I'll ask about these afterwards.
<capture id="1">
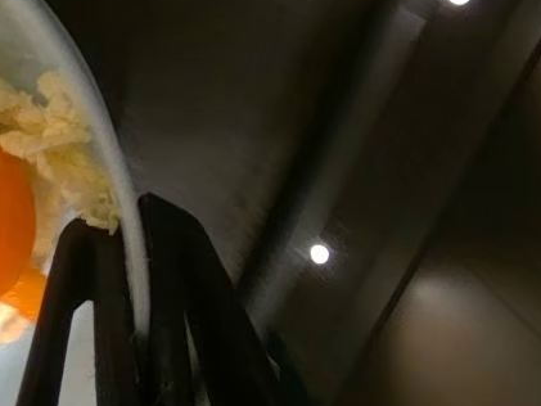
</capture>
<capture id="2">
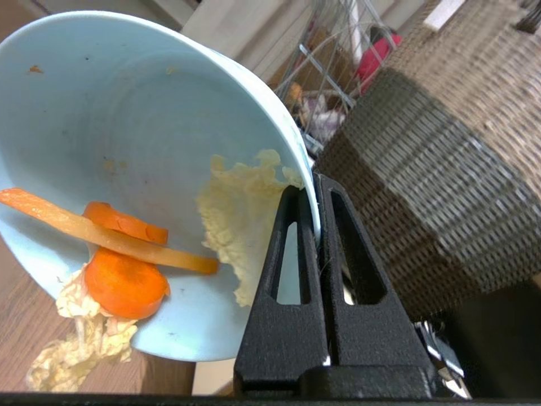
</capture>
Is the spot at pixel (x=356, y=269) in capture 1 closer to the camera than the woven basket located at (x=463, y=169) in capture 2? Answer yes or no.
yes
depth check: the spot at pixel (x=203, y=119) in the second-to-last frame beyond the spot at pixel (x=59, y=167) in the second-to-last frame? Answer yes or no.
yes
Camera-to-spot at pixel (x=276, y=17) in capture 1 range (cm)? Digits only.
16.7
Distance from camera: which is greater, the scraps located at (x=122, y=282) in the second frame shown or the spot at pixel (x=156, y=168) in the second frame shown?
spot at pixel (x=156, y=168) in the second frame shown
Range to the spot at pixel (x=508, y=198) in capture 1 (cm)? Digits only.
19.9
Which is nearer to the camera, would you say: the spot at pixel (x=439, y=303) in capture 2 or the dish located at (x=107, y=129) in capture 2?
dish located at (x=107, y=129) in capture 2
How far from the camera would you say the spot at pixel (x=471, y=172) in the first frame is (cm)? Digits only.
19.5
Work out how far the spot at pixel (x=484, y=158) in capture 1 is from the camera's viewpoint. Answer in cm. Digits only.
19.4
